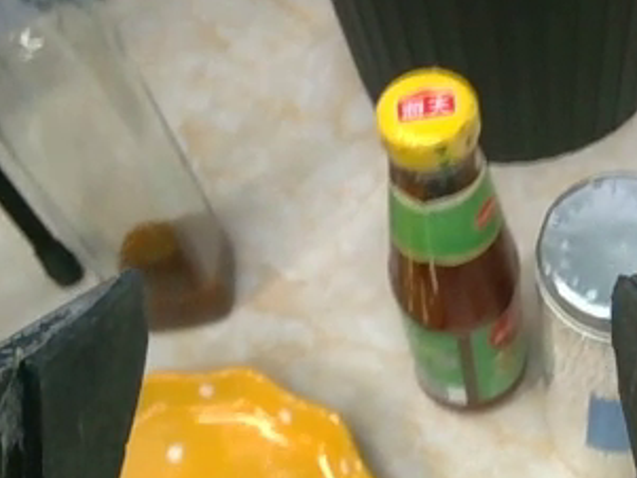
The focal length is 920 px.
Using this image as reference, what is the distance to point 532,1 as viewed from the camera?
0.39m

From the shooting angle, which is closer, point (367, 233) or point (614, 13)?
point (614, 13)

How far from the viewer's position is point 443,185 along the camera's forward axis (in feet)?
0.98

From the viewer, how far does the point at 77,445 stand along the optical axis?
121 millimetres

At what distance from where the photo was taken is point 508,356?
0.39 metres

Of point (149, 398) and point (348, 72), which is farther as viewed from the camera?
point (348, 72)

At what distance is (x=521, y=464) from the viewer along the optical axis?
411 millimetres

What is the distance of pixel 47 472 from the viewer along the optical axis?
0.364 feet

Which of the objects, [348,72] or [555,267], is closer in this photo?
[555,267]

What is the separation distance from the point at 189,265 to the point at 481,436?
161mm

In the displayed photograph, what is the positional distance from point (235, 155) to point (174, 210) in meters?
0.13

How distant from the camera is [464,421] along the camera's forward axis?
0.43 metres

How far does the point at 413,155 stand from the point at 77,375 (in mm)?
180

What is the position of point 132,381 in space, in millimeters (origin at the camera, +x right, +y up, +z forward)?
(-28, -21, 145)

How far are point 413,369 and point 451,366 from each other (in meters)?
0.06

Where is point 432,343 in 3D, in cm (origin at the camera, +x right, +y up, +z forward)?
(4.7, -4.2, 37.4)

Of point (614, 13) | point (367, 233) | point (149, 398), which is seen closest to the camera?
point (614, 13)

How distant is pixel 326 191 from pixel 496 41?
14.7 centimetres

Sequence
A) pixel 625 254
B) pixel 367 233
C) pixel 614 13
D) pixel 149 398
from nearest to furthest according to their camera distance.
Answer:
pixel 625 254, pixel 614 13, pixel 149 398, pixel 367 233

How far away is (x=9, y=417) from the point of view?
10.1 centimetres

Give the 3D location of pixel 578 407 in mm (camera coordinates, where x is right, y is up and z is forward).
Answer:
(98, -63, 342)

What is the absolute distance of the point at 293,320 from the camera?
1.570 feet

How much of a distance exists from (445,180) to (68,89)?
14.7 cm
